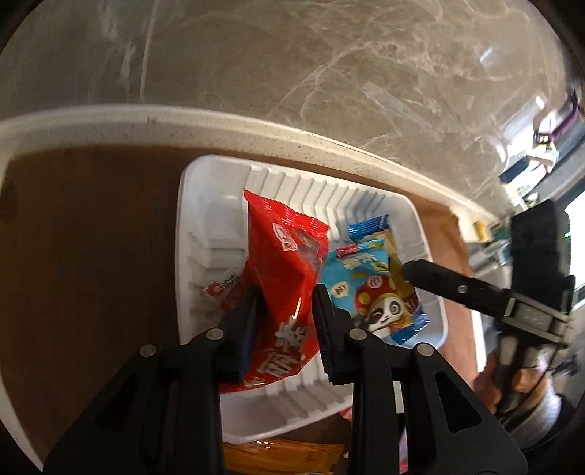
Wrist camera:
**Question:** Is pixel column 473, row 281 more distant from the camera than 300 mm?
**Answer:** no

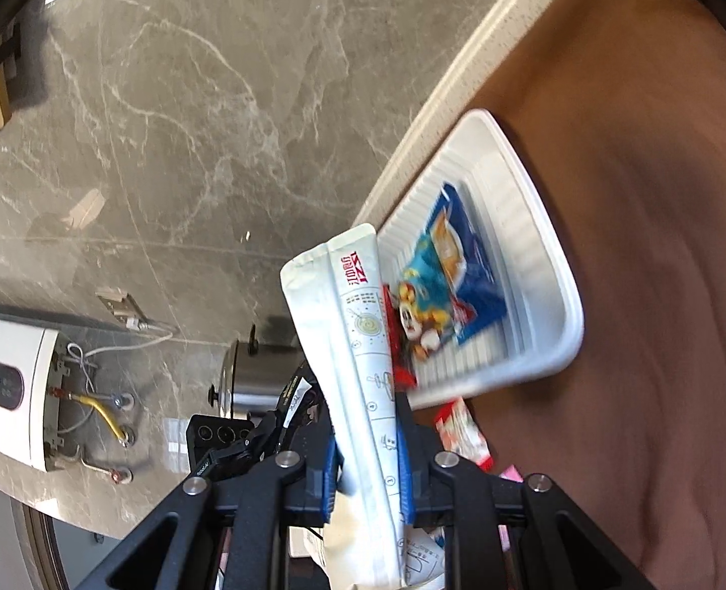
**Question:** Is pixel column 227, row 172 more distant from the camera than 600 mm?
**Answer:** no

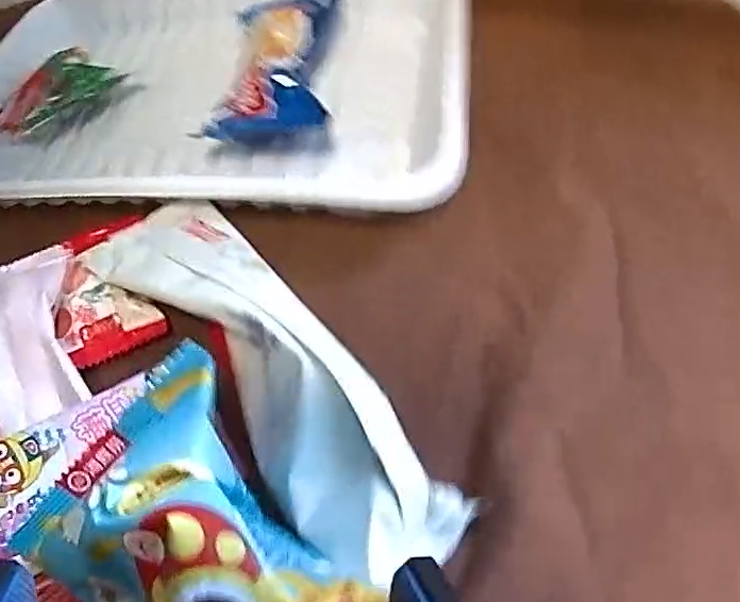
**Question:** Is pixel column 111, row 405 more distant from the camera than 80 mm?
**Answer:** yes

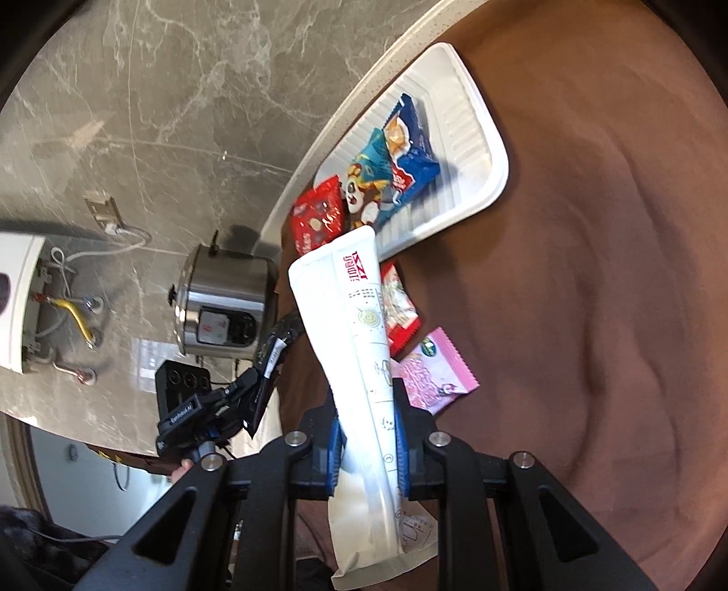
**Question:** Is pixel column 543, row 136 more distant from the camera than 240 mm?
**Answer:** no

